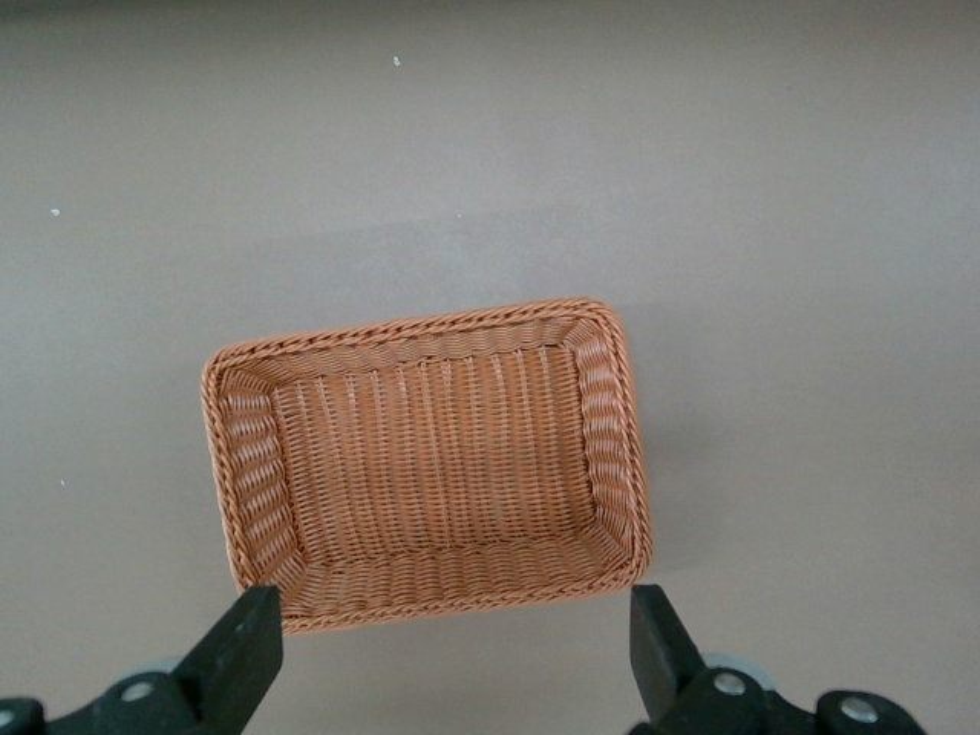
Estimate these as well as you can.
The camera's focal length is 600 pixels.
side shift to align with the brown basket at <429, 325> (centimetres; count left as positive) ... +4
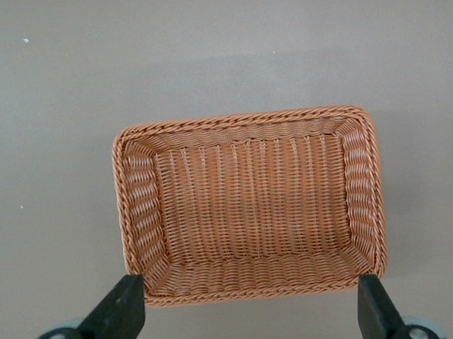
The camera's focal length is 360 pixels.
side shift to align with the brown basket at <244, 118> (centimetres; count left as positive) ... +3
